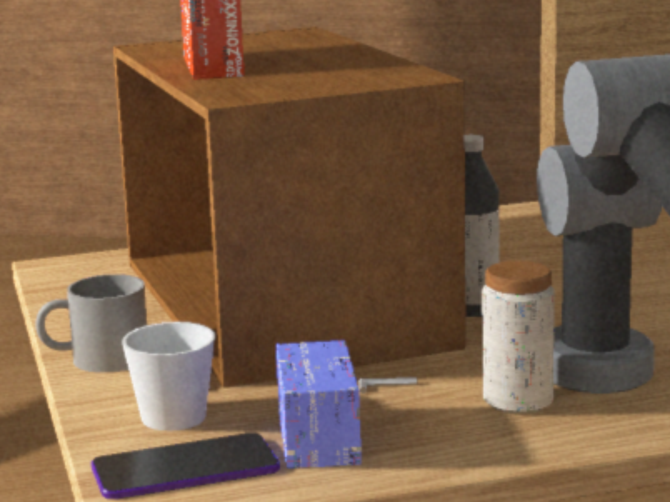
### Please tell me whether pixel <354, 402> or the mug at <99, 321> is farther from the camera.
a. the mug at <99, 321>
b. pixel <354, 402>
a. the mug at <99, 321>

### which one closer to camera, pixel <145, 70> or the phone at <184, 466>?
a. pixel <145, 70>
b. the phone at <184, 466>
b. the phone at <184, 466>

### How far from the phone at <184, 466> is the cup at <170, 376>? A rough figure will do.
0.1 m

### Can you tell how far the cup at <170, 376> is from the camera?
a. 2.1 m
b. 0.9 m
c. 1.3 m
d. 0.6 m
c. 1.3 m

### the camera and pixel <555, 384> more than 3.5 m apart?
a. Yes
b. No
b. No

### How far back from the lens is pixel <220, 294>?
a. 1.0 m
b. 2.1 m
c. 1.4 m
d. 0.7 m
c. 1.4 m

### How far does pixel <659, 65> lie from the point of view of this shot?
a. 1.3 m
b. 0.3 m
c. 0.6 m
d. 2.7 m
a. 1.3 m

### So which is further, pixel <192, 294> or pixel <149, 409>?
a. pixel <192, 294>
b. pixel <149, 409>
a. pixel <192, 294>

